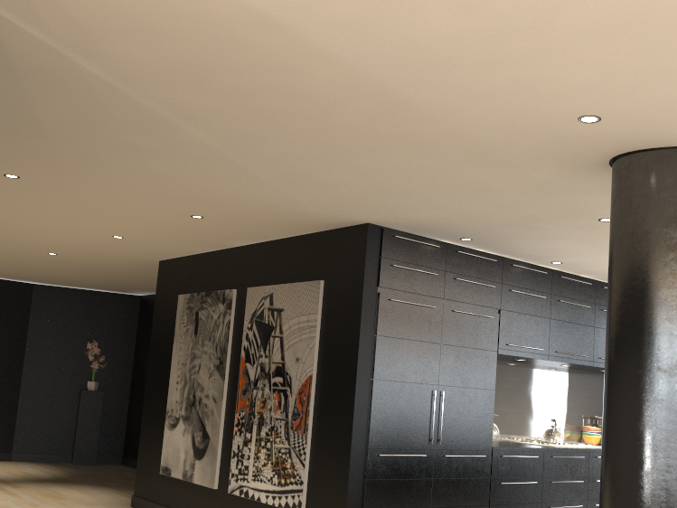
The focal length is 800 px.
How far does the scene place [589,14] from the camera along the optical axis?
269 cm

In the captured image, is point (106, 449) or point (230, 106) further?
point (106, 449)

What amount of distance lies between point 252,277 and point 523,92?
447 centimetres

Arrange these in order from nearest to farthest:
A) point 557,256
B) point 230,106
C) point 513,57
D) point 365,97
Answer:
point 513,57
point 365,97
point 230,106
point 557,256

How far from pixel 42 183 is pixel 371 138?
113 inches

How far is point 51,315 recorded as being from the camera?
12.8m

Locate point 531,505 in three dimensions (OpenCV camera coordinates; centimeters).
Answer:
(177, 230, 710)

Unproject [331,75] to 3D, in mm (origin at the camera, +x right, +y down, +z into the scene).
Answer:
(-28, -753, 3424)

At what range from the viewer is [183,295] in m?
8.48

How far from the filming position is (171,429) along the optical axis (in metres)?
8.22

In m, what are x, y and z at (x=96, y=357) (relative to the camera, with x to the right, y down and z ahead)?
(-3.86, 1.66, 12.90)

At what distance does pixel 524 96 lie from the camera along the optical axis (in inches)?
136

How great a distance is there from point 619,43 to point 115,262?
775cm

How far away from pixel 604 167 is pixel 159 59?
2404mm

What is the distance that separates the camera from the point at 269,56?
10.8 ft

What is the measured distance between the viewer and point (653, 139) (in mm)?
3828

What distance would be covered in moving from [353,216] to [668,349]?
9.37 ft

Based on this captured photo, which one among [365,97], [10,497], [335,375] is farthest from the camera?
[10,497]

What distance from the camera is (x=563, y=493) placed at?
24.3 feet

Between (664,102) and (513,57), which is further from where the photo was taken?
(664,102)

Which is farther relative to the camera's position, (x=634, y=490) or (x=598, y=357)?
(x=598, y=357)

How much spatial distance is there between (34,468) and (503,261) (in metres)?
7.91

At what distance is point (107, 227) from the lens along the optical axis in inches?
291
